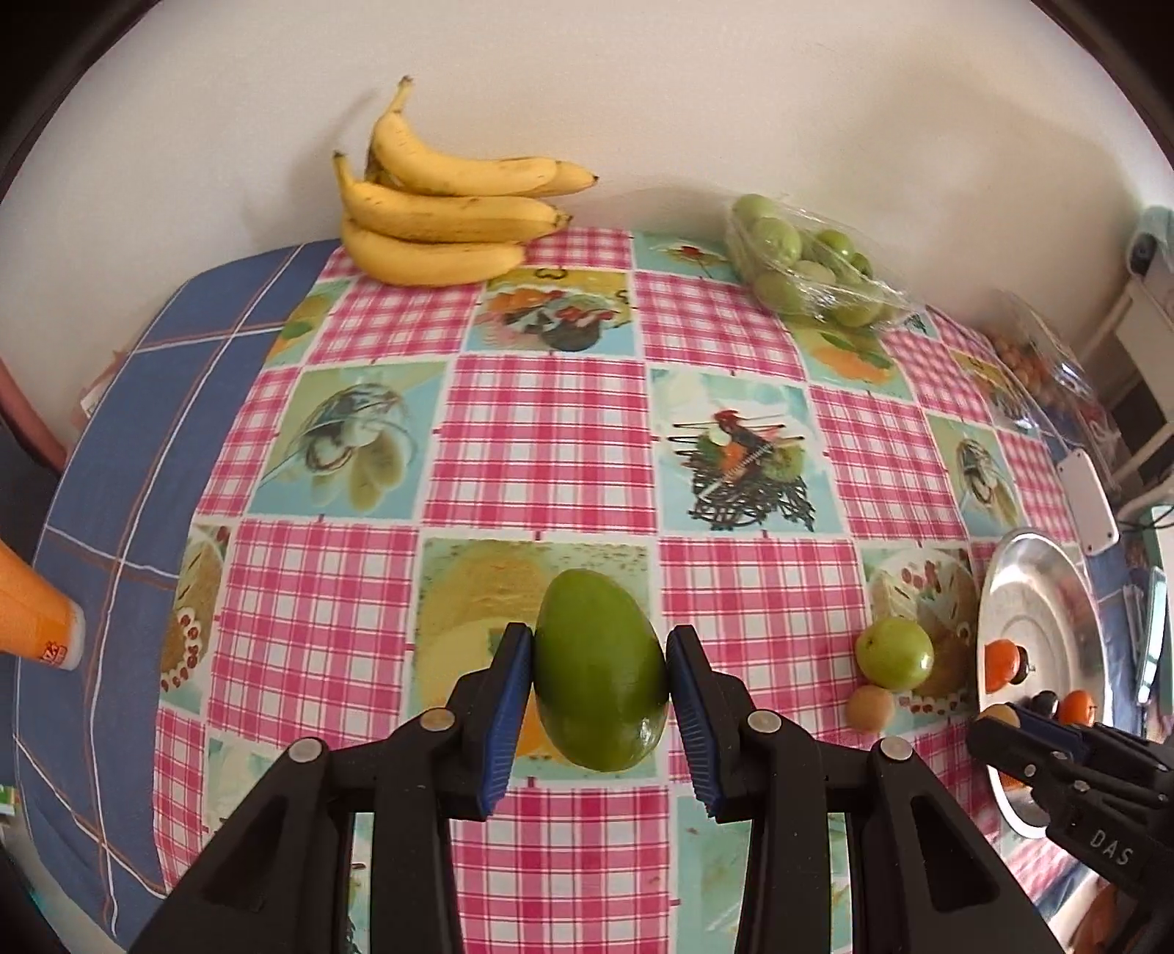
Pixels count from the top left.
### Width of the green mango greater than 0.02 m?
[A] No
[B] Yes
[B]

